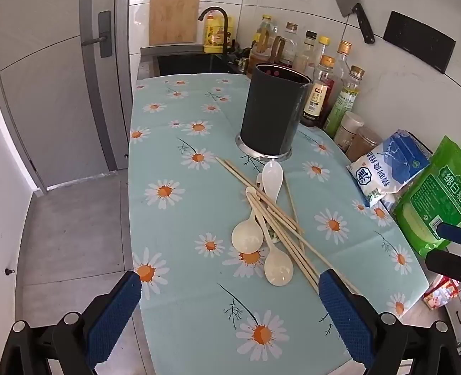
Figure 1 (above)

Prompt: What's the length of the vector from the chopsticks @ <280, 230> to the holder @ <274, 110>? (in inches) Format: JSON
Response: {"result_in": 7.8}

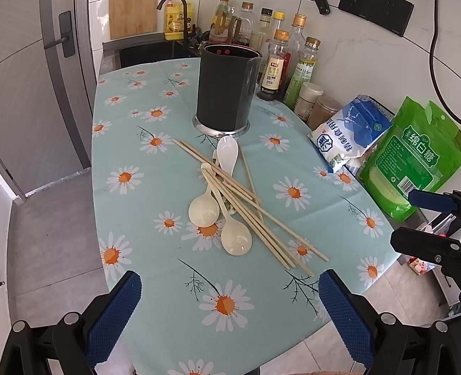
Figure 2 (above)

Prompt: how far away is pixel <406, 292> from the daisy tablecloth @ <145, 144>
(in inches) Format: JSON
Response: {"result_in": 73.0}

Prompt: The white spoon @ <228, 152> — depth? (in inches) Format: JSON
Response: {"result_in": 14.6}

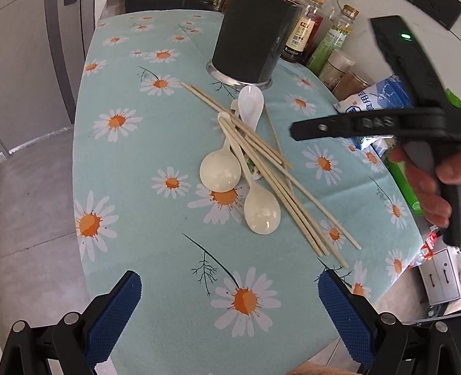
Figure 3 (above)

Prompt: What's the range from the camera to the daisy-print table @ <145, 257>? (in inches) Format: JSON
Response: {"result_in": 6.8}

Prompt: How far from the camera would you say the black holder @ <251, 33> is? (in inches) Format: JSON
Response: {"result_in": 10.2}

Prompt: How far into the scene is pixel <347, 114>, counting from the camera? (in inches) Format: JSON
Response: {"result_in": 5.4}

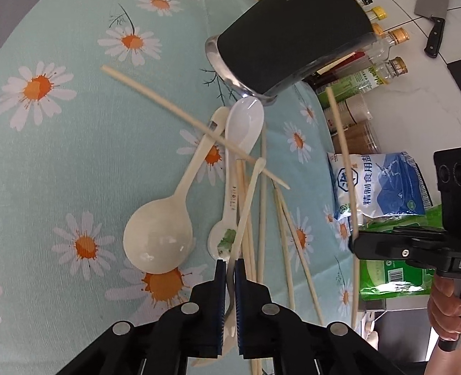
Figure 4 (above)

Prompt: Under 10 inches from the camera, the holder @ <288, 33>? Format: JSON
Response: {"result": true}

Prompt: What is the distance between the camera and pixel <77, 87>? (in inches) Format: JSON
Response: {"result_in": 4.6}

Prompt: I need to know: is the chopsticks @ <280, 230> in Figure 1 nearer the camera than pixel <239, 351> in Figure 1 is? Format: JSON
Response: {"result": false}

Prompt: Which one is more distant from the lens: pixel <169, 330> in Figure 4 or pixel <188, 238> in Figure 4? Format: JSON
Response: {"result": "pixel <188, 238> in Figure 4"}

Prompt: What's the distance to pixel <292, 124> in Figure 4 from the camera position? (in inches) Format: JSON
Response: {"result_in": 11.6}

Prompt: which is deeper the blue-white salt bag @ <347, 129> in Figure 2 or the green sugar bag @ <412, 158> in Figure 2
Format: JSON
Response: {"result": "blue-white salt bag"}

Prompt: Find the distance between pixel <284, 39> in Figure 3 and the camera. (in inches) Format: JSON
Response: {"result_in": 10.9}

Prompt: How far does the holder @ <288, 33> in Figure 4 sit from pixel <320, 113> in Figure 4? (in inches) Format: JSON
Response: {"result_in": 9.3}

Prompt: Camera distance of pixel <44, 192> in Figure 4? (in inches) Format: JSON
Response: {"result_in": 3.6}

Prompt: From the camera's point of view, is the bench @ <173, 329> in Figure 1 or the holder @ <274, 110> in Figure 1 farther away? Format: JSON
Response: {"result": "holder"}

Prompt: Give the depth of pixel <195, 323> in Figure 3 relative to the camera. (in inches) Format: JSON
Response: {"result_in": 6.0}

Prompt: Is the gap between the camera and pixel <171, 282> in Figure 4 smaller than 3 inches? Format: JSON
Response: {"result": false}

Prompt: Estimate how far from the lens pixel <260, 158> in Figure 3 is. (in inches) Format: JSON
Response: {"result_in": 10.0}

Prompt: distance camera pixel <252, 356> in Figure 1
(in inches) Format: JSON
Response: {"result_in": 7.4}

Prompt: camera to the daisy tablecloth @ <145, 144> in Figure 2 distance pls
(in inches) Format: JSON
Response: {"result_in": 15.3}

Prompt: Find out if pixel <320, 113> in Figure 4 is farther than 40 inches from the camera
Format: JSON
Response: {"result": false}

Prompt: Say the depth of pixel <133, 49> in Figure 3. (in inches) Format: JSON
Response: {"result_in": 13.6}

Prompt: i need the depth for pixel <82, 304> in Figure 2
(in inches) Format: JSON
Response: {"result_in": 34.6}

